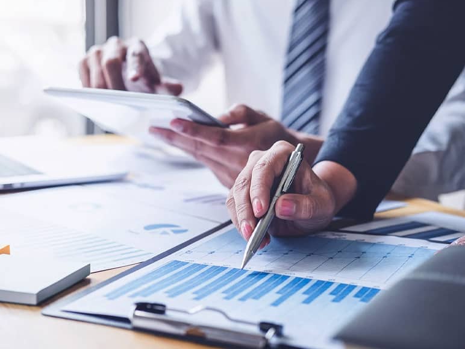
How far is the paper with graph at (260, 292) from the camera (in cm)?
44.4
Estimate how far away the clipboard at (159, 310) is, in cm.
36.0
